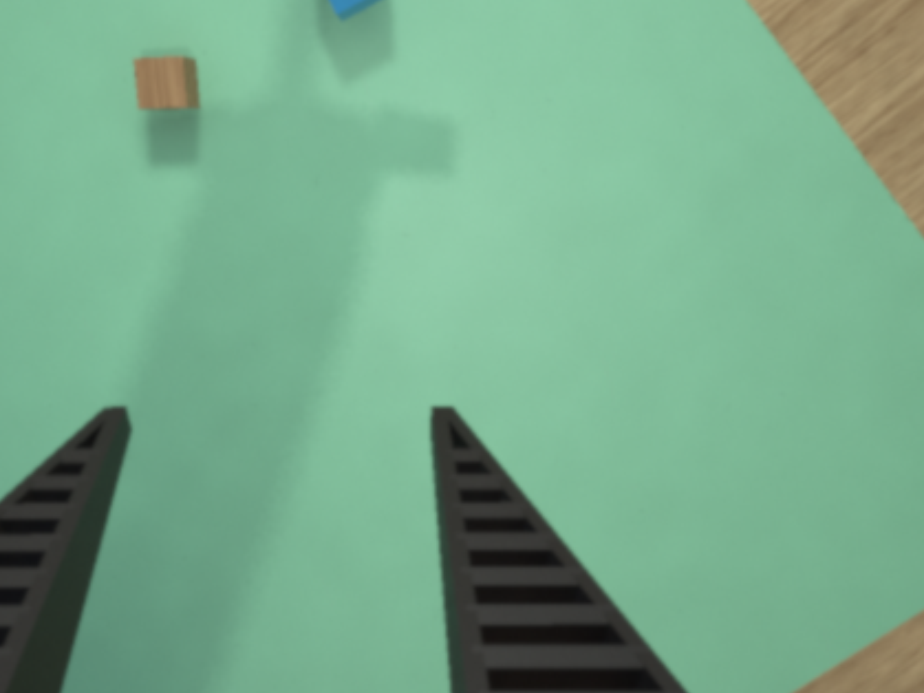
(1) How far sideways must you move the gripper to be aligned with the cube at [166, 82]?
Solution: To be in line with the cube at [166, 82], the fingertips should slide 0.084 m left.
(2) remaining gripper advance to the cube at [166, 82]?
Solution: The remaining forward travel before the fingers are even with the cube at [166, 82] is 0.263 m.
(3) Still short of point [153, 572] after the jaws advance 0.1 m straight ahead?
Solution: Yes
